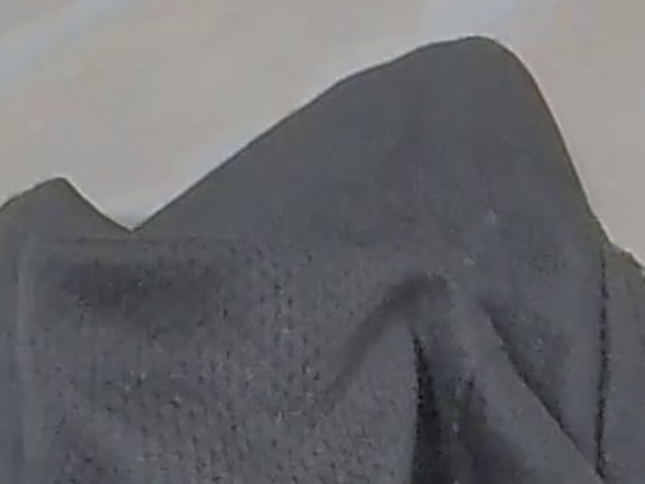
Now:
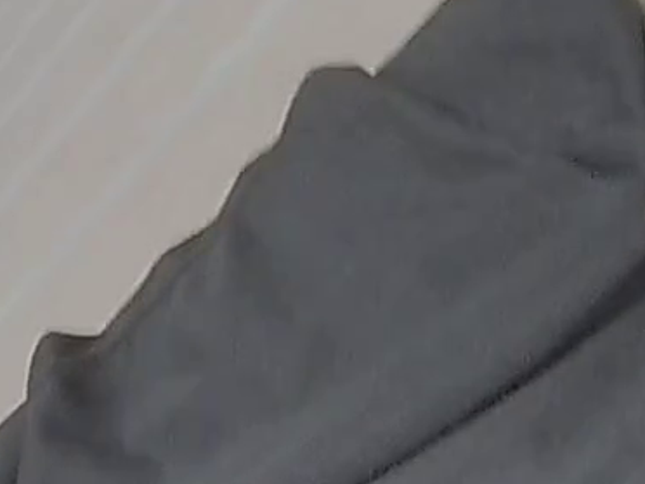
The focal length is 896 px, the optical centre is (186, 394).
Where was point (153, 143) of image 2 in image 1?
out of view
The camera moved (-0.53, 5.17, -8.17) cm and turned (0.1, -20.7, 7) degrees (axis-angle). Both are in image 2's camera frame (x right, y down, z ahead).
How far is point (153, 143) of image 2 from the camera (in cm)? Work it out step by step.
Same point in image 1: out of view, so can't triangulate
Estimated depth ≈ 33.2 cm
